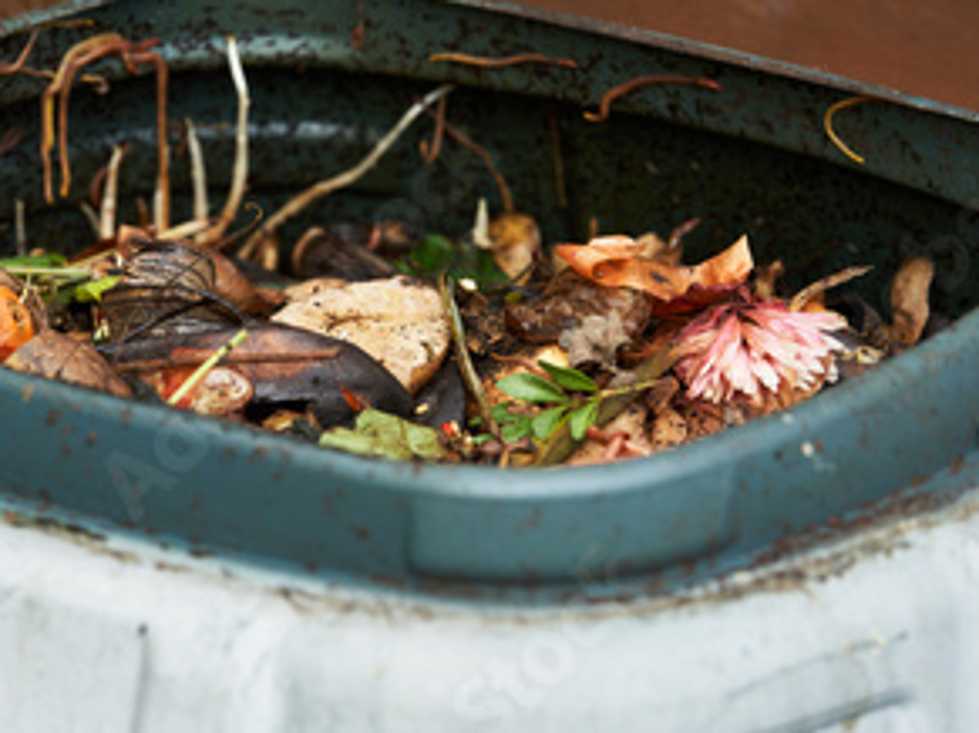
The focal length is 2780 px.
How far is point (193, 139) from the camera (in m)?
1.125
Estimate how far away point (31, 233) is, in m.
1.111
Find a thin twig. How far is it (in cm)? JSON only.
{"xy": [341, 176], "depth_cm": 113.8}
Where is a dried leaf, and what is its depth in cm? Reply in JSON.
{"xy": [650, 270], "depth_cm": 98.5}
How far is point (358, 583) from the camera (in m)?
0.778
